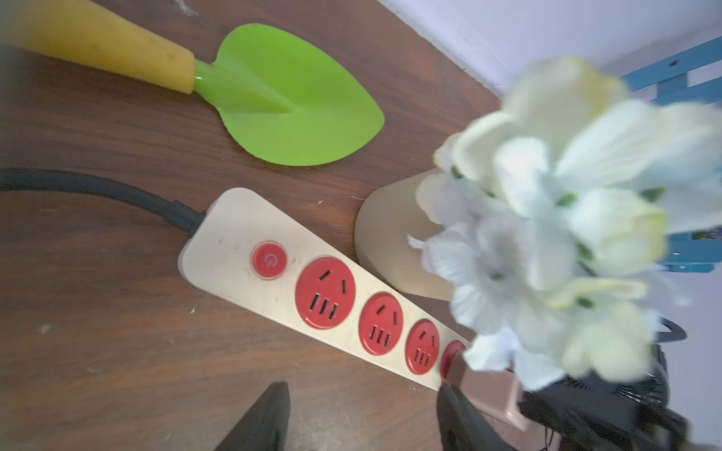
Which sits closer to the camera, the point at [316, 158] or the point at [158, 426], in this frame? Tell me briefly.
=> The point at [158, 426], it seems.
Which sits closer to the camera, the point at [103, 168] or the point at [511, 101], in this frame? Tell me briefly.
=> The point at [511, 101], it seems.
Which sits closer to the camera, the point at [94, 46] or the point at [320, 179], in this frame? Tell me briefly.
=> The point at [94, 46], it seems.
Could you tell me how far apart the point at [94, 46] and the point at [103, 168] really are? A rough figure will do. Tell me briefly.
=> Best guess: 2 inches.
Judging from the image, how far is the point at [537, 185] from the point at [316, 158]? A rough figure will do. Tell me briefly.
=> It comes to 5 inches.
